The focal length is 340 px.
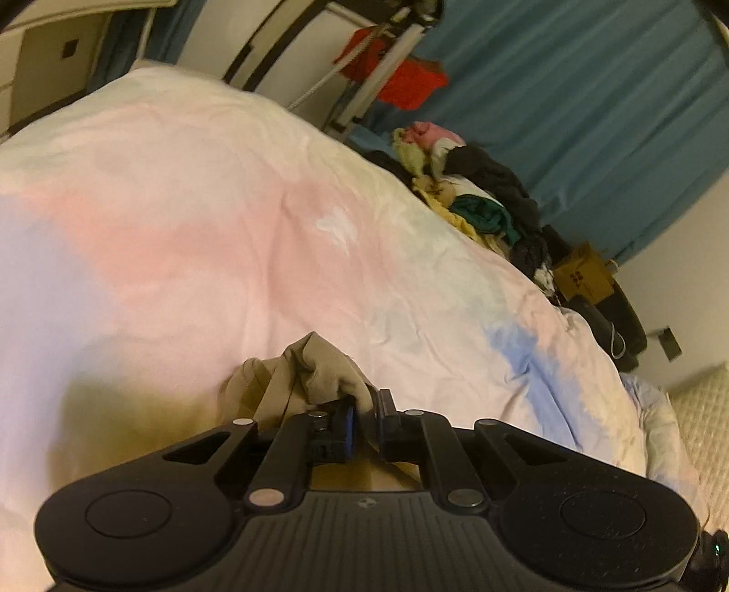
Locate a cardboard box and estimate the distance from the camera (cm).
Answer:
[582,278], 150.1 cm

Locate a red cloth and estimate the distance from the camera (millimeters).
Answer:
(401, 82), 912 millimeters

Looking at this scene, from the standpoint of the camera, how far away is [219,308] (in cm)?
23.1

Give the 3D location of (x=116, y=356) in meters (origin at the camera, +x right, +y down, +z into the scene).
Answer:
(-0.154, 0.027, 0.163)

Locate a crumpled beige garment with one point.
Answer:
(315, 369)

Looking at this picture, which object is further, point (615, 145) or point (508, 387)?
point (615, 145)

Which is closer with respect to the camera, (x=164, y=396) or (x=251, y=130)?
(x=164, y=396)

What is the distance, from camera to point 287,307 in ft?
0.890

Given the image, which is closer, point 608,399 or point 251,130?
point 251,130

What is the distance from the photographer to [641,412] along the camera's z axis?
876 mm

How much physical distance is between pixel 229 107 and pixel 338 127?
61.9 cm

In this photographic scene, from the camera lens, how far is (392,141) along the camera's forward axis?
4.044 ft

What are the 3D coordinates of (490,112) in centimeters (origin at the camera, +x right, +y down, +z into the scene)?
(54.1, -89.2, 125.1)

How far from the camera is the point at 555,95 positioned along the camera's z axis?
1124 mm

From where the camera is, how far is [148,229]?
0.217 meters

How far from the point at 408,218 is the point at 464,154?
0.759 meters

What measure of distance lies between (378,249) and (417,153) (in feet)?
3.173

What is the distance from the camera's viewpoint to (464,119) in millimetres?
1293

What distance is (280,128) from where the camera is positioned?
0.410m

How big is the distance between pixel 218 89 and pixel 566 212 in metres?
1.729
